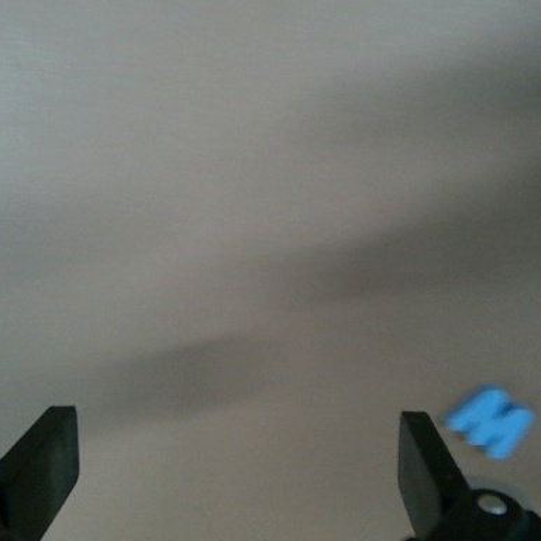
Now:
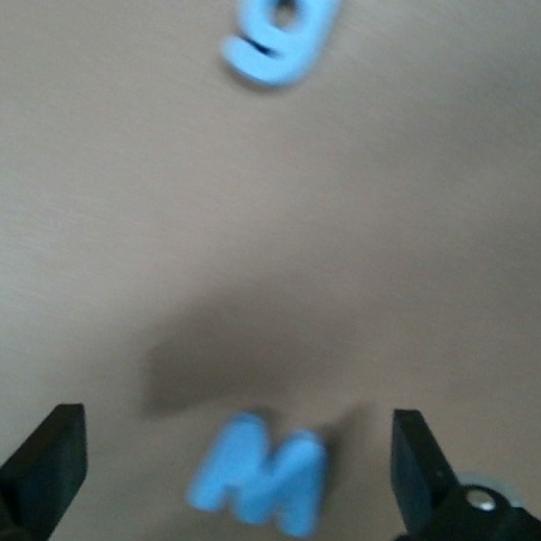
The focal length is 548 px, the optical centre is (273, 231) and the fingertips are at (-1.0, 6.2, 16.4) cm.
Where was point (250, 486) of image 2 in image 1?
[484, 424]
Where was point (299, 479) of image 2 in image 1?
[510, 427]
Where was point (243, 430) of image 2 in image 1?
[492, 393]
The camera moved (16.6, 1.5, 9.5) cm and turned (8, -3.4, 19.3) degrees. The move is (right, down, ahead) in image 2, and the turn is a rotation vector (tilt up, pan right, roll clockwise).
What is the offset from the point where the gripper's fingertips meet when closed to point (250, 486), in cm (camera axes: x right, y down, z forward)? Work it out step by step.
In image 1: (484, 424)
Lens distortion: small
With the camera's turn undone = (484, 424) rotated by (-8, 3.4, -19.3) degrees = (604, 425)
Shift in x = 604 - 250 = 354 px
Pixels from centre = 604 - 273 = 331 px
Depth = (focal length * move right - pixels from centre * move ahead) / shift = (548 * 16.6 - 331 * 9.5) / 354 = (9096.8 - 3144.5) / 354 = 5952.3 / 354 = 16.8 cm
Right of the camera = (x - centre x) * depth / focal length = (250 - 273) * 16.8 / 548 = -0.7 cm
Down from the camera = (y - centre y) * depth / focal length = (486 - 231) * 16.8 / 548 = 7.8 cm
From the fingertips = (right, down, depth) - fingertips = (-0.7, 7.8, 16.8) - (-1.0, 6.2, 16.4) = (0.3, 1.6, 0.4) cm
Between the fingers? maybe
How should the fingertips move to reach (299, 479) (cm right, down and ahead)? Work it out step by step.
In image 1: (510, 427)
Lens distortion: small
With the camera's turn undone = (510, 427) rotated by (-8, 3.4, -19.3) degrees = (633, 419)
Shift in x = 633 - 299 = 334 px
Pixels from centre = 633 - 273 = 360 px
Depth = (focal length * move right - pixels from centre * move ahead) / shift = (548 * 16.6 - 360 * 9.5) / 334 = (9096.8 - 3420) / 334 = 5676.8 / 334 = 17.0 cm
Right of the camera = (x - centre x) * depth / focal length = (299 - 273) * 17.0 / 548 = 0.8 cm
Down from the camera = (y - centre y) * depth / focal length = (479 - 231) * 17.0 / 548 = 7.7 cm
From the fingertips = (right, down, depth) - fingertips = (0.8, 7.7, 17.0) - (-1.0, 6.2, 16.4) = (1.8, 1.5, 0.6) cm
Between the fingers? maybe
